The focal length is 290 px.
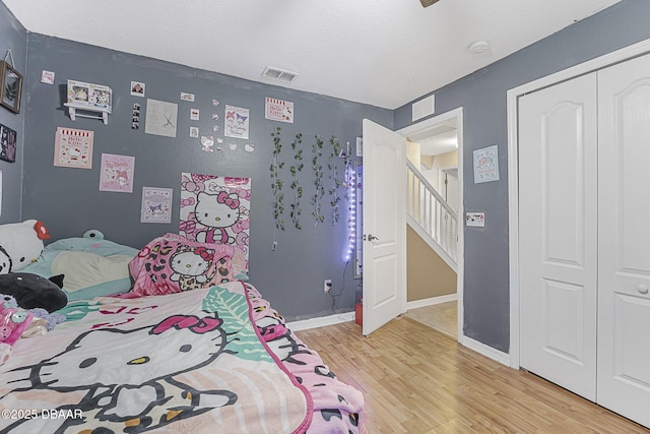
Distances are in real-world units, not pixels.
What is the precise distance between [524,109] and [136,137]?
10.1ft

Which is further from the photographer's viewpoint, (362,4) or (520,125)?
(520,125)

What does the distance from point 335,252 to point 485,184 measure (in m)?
1.58

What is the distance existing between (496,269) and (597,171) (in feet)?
3.23

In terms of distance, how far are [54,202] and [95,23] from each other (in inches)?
51.3

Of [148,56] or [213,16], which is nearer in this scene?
[213,16]

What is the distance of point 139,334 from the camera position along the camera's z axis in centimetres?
123

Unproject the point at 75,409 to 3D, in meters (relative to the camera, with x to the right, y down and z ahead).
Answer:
(-0.64, 0.49, 0.75)

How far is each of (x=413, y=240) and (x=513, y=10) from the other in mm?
2536

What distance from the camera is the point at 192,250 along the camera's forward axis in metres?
2.11

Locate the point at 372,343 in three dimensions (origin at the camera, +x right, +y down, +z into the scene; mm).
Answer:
(435, 1160, 2680)

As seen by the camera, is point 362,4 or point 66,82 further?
point 66,82

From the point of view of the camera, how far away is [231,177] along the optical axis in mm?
2703

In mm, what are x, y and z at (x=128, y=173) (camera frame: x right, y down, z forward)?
(-1585, -352, 2348)

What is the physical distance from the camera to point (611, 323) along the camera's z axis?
5.77 feet

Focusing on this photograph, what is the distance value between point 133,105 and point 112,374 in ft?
7.25

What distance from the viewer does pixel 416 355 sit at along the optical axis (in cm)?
245

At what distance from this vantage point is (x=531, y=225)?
218 centimetres

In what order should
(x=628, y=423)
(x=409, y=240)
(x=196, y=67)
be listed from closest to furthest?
(x=628, y=423)
(x=196, y=67)
(x=409, y=240)

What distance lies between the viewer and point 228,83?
2715mm

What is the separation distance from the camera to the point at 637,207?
167 centimetres

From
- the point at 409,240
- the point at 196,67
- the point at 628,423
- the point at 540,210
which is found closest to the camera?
the point at 628,423

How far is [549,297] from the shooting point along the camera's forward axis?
2074mm
